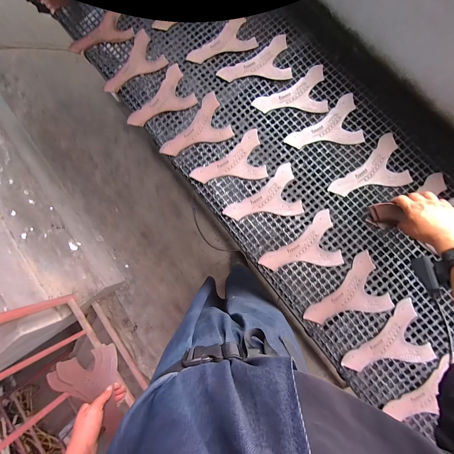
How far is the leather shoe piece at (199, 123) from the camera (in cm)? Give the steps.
Endpoints: (166, 155), (229, 125)
Actual size ≈ 19.8 cm
Size in the image = √((229 - 166)² + (155 - 125)²) = 70 px
Focal length ≈ 210 px
Distance from the camera = focal length × actual size / size in the image = 210 × 19.8 / 70 = 59.4 cm
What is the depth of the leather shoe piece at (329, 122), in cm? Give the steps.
Endpoints: (294, 147), (360, 130)
Actual size ≈ 19.0 cm
Size in the image = √((360 - 294)² + (147 - 130)²) = 68 px
Distance from the camera = focal length × actual size / size in the image = 210 × 19.0 / 68 = 58.7 cm
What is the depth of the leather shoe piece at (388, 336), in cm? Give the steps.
Endpoints: (340, 364), (410, 298)
Actual size ≈ 23.2 cm
Size in the image = √((410 - 340)² + (364 - 298)²) = 96 px
Distance from the camera = focal length × actual size / size in the image = 210 × 23.2 / 96 = 50.8 cm
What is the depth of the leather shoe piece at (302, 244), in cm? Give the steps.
Endpoints: (257, 261), (343, 261)
Actual size ≈ 22.5 cm
Size in the image = 343 - 257 = 86 px
Distance from the camera = focal length × actual size / size in the image = 210 × 22.5 / 86 = 54.9 cm
